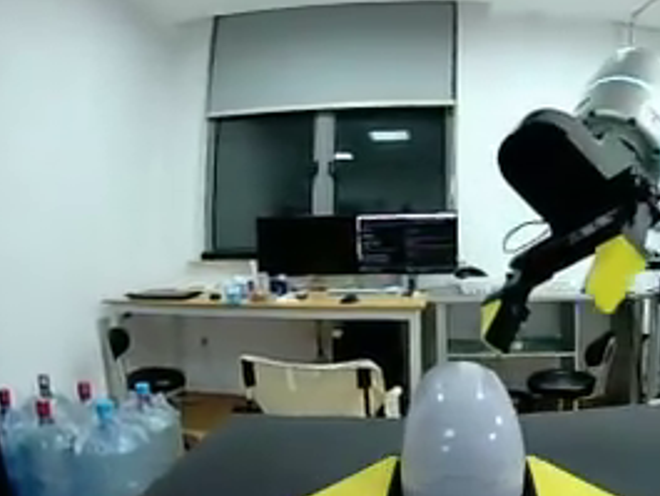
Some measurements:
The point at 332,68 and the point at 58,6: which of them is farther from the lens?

point at 332,68

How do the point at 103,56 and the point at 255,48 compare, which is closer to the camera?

point at 103,56

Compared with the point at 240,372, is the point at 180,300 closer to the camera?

Yep.

